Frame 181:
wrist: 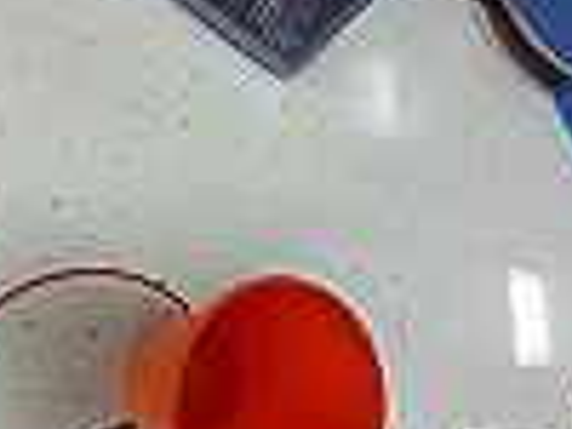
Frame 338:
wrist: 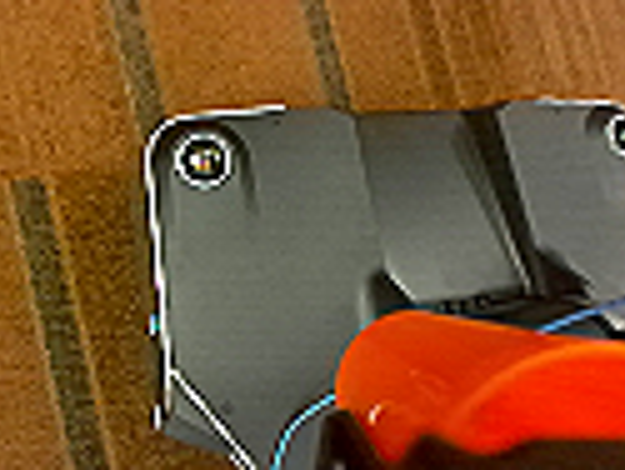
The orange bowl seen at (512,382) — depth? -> 11.7 cm.
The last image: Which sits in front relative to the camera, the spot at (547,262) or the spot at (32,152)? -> The spot at (547,262).
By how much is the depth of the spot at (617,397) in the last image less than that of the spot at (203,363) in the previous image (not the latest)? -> 9.3 cm.
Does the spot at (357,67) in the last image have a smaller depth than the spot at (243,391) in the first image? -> Nope.
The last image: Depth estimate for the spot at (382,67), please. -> 84.2 cm.
